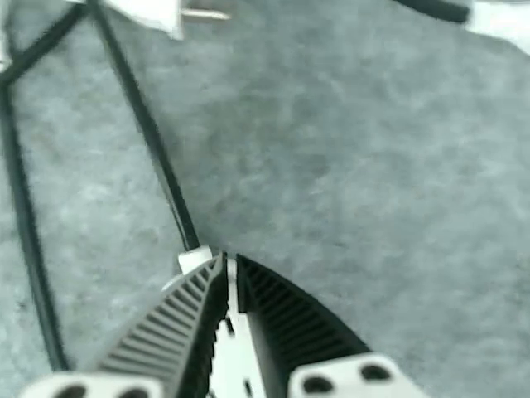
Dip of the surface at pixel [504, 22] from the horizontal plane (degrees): 51 degrees
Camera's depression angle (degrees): 80 degrees
